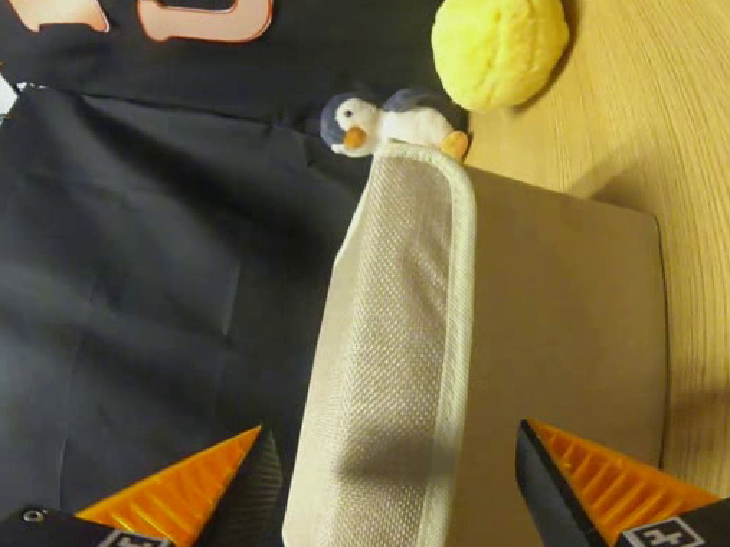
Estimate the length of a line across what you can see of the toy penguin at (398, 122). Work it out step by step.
True size ≈ 18.4 cm
Edge pixels: (321, 120), (452, 125)
Size in pixels = sqrt((452 - 321)^2 + (125 - 120)^2) = 131 px
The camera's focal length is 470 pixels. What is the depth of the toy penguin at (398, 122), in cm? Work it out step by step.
Distance from the camera = focal length * true size / size in pixels = 470 * 18.4 / 131 = 66.0 cm
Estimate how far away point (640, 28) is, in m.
0.296
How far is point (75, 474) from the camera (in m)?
0.804
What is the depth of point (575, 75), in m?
0.394
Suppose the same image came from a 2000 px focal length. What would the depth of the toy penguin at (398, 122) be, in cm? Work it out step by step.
Distance from the camera = focal length * true size / size in pixels = 2000 * 18.4 / 131 = 280.9 cm
